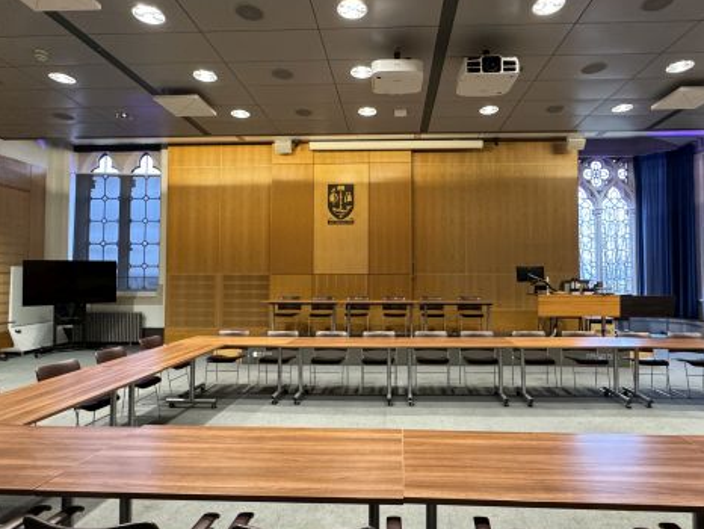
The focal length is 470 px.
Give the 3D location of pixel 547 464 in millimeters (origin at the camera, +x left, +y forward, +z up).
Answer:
(-810, 1914, -825)

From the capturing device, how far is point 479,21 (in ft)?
13.7

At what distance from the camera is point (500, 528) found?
2.82m

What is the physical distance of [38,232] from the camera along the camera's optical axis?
1034 cm

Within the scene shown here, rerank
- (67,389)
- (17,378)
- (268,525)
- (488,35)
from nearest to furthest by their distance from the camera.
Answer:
1. (268,525)
2. (67,389)
3. (488,35)
4. (17,378)

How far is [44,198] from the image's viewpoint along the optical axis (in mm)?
10542

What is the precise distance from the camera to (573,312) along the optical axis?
763 cm

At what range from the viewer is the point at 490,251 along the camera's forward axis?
32.8ft

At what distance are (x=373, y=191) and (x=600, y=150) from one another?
6.02 m

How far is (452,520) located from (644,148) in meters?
11.5

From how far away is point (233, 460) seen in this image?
2.04 m

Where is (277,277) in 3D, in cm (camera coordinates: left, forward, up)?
(158, 1025, -27)

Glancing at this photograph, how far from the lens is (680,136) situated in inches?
418

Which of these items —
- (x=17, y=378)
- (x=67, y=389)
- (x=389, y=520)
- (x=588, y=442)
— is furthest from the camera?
(x=17, y=378)

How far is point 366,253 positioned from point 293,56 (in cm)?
562

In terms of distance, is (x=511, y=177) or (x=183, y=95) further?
(x=511, y=177)

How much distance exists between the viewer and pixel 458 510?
3083 millimetres

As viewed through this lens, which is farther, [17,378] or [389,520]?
[17,378]

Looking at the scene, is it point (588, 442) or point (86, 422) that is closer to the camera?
point (588, 442)

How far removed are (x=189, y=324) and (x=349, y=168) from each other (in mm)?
4795

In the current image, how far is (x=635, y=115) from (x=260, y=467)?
7.16 m

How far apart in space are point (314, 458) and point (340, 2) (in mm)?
3541

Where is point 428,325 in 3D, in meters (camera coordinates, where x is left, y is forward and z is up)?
(-1.59, 9.65, -1.26)
